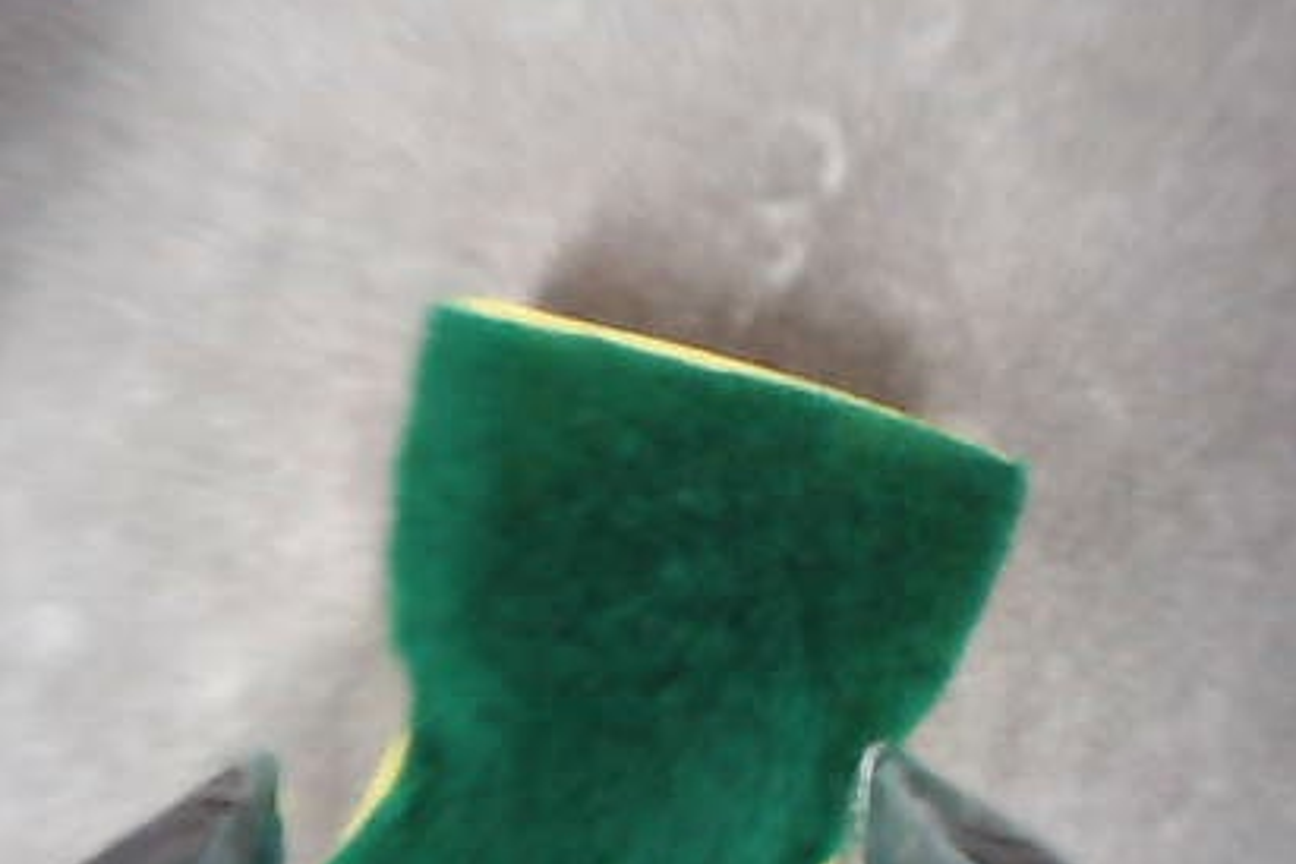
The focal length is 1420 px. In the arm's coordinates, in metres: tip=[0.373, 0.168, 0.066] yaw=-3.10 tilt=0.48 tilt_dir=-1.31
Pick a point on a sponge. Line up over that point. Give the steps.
Sponge: at (688, 575)
Where the gripper would land: (594, 773)
Error right in the image ≈ 0.011 m
Error up in the image ≈ 0.022 m
Image right, in the arm's axes = (cos(yaw), sin(yaw)) = (cos(-3.10), sin(-3.10)) = (-0.999, -0.042)
Image up, in the arm's axes = (-sin(yaw), cos(yaw)) = (0.042, -0.999)
Move = error right × image right + error up × image up = 0.011 × (-0.999, -0.042) + 0.022 × (0.042, -0.999) = (-0.010, -0.022) m
Goal = tip + move = (0.373, 0.168) + (-0.010, -0.022) = (0.363, 0.146) m
Length of the move = √((-0.010)² + (-0.022)²) = 0.024 m
Lined up before moving (within 0.02 m)? 0.024 ≥ 0.02, so no
